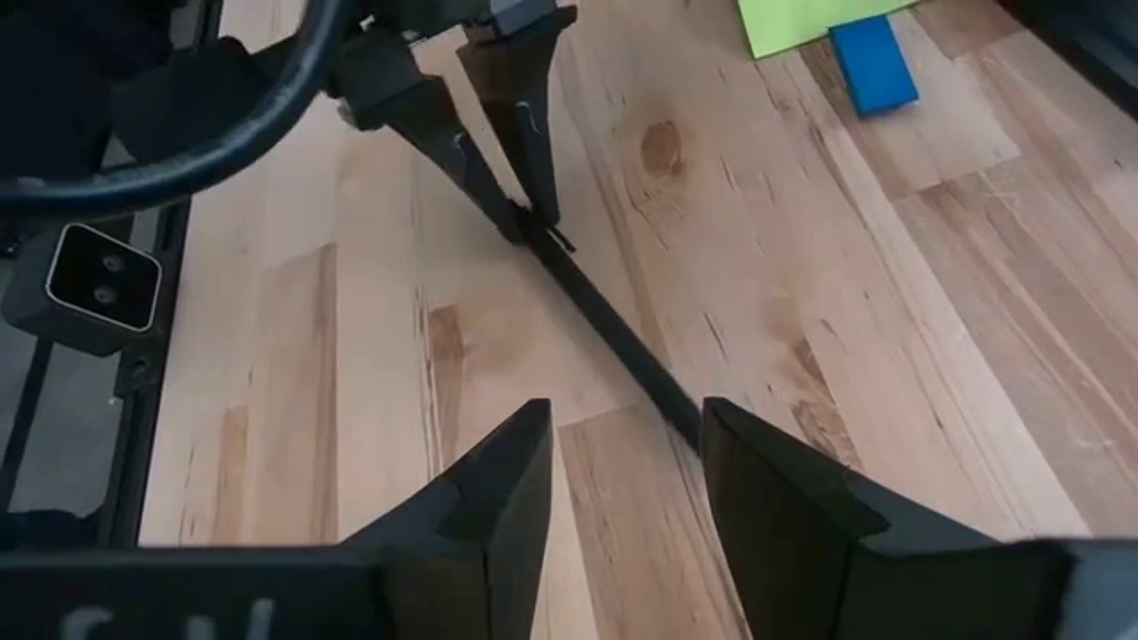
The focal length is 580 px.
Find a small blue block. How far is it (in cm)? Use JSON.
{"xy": [875, 70], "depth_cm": 21.2}
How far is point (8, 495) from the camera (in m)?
1.47
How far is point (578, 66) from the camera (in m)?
0.27
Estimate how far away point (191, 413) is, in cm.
25.2
